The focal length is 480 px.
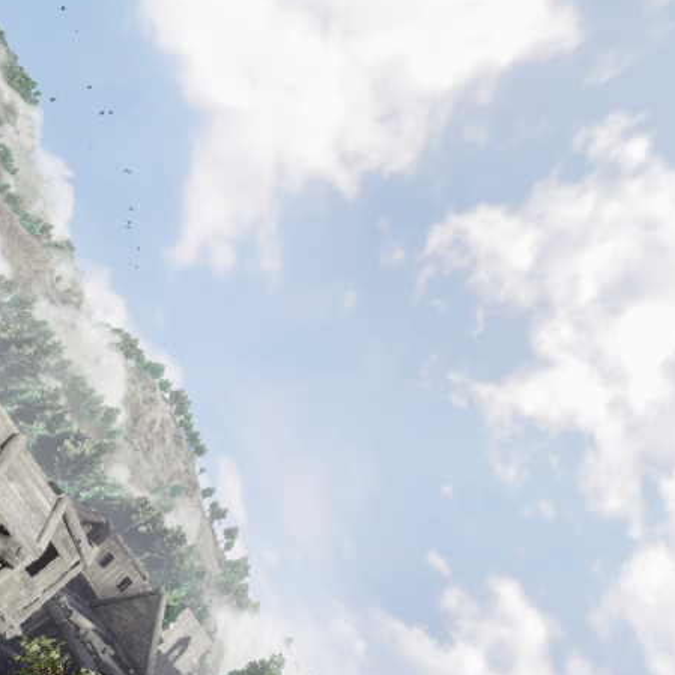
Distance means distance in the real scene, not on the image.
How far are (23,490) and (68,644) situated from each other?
10.5 meters

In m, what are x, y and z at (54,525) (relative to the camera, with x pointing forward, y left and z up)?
(13.42, 8.53, -5.65)

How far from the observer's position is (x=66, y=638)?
62.4 ft

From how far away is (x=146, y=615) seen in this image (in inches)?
872

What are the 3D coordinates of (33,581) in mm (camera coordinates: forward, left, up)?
(14006, 9663, -7705)

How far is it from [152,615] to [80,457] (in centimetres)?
5611

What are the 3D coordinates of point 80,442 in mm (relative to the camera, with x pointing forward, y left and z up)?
(68559, 39102, -16034)

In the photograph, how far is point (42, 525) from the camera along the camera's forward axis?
42.8 ft

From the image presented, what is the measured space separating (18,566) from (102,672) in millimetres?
8588

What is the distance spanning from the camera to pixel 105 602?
24.2 metres

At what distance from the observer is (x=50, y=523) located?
13313 mm

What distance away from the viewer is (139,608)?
75.0ft

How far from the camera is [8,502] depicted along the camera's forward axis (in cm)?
1209

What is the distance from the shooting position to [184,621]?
48.9 m

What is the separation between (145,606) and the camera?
22.8m
